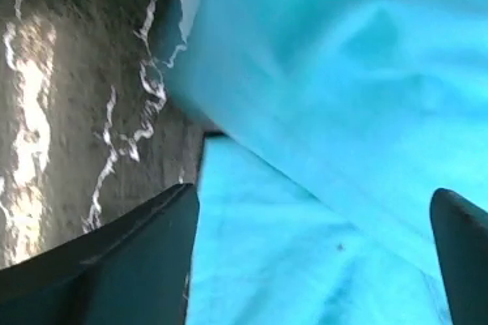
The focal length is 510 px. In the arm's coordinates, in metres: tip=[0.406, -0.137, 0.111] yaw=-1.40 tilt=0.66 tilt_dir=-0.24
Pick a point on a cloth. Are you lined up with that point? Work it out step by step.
Cloth: pixel (401, 41)
Where the gripper would land if it went straight down: (254, 121)
Error right in the image ≈ 0.064 m
Error up in the image ≈ 0.038 m
Image right, in the arm's axes = (cos(yaw), sin(yaw)) = (cos(-1.40), sin(-1.40)) = (0.170, -0.985)
Image up, in the arm's axes = (-sin(yaw), cos(yaw)) = (0.985, 0.170)
Move = error right × image right + error up × image up = 0.064 × (0.170, -0.985) + 0.038 × (0.985, 0.170) = (0.048, -0.057) m
Target = tip + move = (0.406, -0.137) + (0.048, -0.057) = (0.454, -0.194) m
Distance to move = √(0.048² + (-0.057)²) = 0.075 m
Lined up (within 0.02 m)? 0.075 ≥ 0.02, so no
